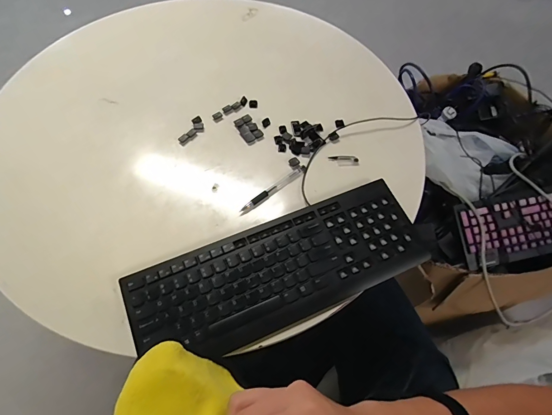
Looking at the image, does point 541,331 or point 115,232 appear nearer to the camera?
point 115,232

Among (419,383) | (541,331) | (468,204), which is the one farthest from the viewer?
(541,331)

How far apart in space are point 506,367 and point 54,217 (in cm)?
104.0

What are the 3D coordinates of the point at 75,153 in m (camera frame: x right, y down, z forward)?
(-0.335, -0.091, 0.578)

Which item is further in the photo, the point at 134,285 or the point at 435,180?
the point at 435,180

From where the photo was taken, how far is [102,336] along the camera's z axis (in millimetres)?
444

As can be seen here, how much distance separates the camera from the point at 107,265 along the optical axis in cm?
49.0

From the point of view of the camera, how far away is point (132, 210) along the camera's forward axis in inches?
21.06

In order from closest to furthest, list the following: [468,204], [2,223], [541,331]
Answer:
[2,223]
[468,204]
[541,331]

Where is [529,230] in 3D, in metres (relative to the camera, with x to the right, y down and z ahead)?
(0.567, 0.051, 0.774)

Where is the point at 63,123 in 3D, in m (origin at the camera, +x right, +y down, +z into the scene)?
(-0.377, -0.149, 0.613)

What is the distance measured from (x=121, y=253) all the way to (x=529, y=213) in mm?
841

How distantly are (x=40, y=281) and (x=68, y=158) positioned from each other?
20.8 centimetres

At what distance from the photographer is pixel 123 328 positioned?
44.8 cm

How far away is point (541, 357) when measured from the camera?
31.82 inches

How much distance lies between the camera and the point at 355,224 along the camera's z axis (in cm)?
52.4

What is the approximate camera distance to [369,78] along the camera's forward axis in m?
0.738

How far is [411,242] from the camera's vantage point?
0.518 metres

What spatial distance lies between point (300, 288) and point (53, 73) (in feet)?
2.071

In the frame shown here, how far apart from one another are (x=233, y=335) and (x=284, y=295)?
0.083m

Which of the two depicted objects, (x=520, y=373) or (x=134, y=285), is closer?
(x=134, y=285)

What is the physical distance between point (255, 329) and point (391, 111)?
497 millimetres

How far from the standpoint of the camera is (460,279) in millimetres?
751
